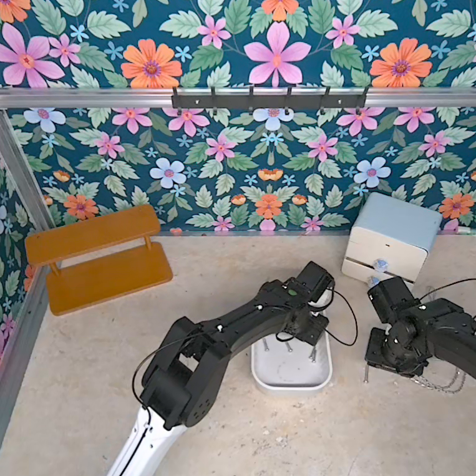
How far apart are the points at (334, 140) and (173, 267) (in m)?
0.495
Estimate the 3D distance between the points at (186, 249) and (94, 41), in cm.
51.6
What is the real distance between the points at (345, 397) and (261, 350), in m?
0.202
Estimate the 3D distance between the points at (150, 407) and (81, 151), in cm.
67.9
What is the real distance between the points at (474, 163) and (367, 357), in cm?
59.6
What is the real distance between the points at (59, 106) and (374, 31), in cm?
66.2
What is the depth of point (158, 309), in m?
1.091
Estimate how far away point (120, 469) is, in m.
0.641
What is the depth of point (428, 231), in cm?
101.9
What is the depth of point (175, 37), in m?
0.864
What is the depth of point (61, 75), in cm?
92.5
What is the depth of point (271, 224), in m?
1.240
